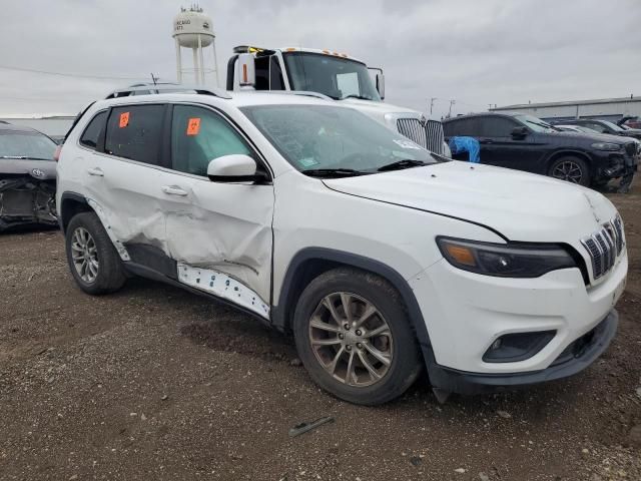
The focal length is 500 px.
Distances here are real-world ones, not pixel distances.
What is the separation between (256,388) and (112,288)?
2158mm

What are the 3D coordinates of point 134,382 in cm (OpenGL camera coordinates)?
(-116, -88, -314)

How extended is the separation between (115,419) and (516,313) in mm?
2161

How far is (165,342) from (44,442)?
1.17 meters

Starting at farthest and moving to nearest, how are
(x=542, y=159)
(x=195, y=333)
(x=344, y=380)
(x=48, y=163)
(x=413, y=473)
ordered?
(x=542, y=159) > (x=48, y=163) > (x=195, y=333) > (x=344, y=380) > (x=413, y=473)

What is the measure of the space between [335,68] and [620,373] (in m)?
6.32

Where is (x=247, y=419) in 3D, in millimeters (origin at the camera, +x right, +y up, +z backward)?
(-394, -970, -2734)

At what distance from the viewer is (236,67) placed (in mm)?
7914

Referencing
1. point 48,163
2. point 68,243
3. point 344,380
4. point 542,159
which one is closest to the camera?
point 344,380

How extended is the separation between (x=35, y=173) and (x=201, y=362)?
5625mm

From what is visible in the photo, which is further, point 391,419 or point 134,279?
point 134,279

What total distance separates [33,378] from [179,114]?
203 centimetres

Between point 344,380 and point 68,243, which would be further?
point 68,243

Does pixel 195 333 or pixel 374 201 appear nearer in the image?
pixel 374 201

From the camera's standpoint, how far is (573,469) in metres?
2.30

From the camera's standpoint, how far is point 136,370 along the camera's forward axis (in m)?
3.28

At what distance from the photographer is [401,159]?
3.41m

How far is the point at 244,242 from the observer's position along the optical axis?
10.3ft

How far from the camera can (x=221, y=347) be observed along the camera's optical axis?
11.7ft

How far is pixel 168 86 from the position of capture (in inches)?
168

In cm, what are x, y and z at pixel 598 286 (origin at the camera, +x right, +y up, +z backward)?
(138, -23, -250)

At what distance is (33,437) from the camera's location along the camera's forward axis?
2629 mm

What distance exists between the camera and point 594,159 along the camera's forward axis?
9.46 metres
